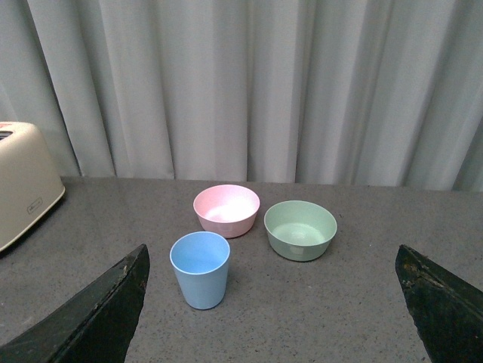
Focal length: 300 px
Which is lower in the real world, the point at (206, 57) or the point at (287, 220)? The point at (287, 220).
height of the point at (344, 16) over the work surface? 0.340 m.
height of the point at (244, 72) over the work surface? 0.241 m.
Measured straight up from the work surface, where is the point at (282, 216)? 0.026 m.
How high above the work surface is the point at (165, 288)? 0.000 m.
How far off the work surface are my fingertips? 0.280 m.
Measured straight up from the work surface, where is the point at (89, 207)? 0.000 m.
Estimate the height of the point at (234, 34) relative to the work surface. 0.309 m.
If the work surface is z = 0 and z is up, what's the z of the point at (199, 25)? 0.325 m.
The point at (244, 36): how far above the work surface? 0.305 m.
